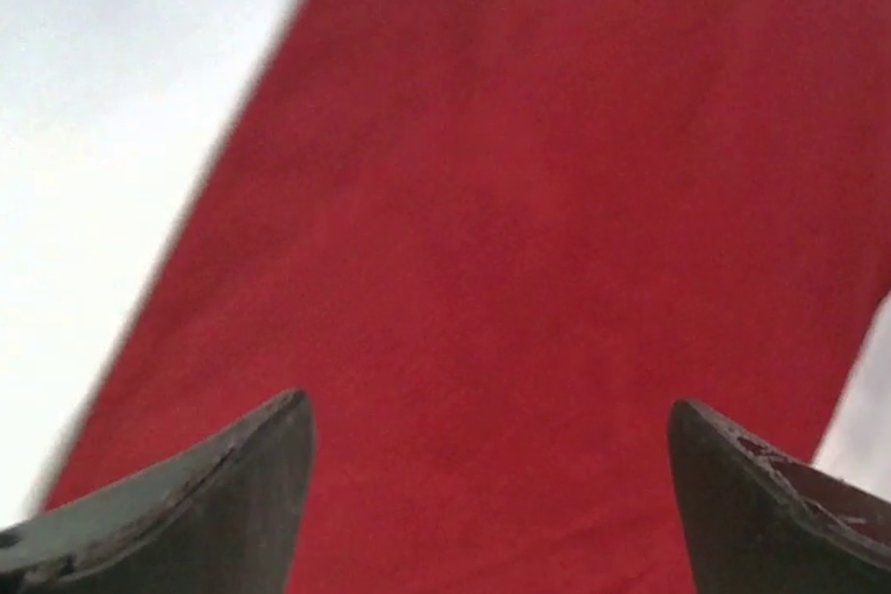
| the napkin near 570,263 lateral offset from jaws | right: 1.5 in |
| fingertips to the napkin near 570,263 along approach axis | 6.4 in |
